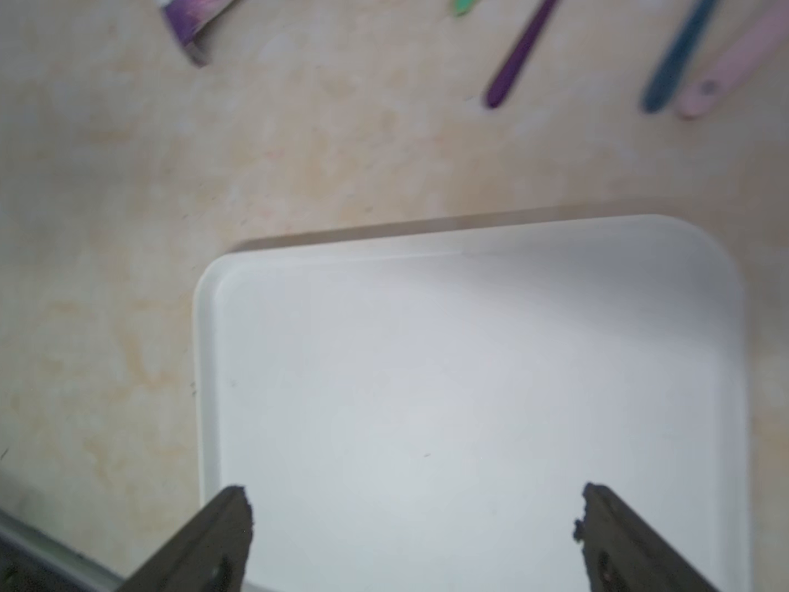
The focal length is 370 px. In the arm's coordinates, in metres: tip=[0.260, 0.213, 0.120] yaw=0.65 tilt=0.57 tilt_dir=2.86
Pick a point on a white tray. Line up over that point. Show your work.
White tray: pixel (468, 332)
Spot straight below the gripper: (505, 372)
Error right in the picture ~ -0.020 m
Error up in the picture ~ 0.018 m
Picture right, in the arm's axes = (cos(yaw), sin(yaw)) = (cos(0.65), sin(0.65)) = (0.796, 0.605)
Picture up, in the arm's axes = (-sin(yaw), cos(yaw)) = (-0.605, 0.796)
Move = error right * picture right + error up * picture up = -0.020 * (0.796, 0.605) + 0.018 * (-0.605, 0.796) = (-0.027, 0.002) m
New position = tip + move = (0.260, 0.213) + (-0.027, 0.002) = (0.233, 0.215) m
Distance to move = sqrt((-0.027)**2 + 0.002**2) = 0.027 m
Already lined up (within 0.02 m)? 0.027 >= 0.02, so no
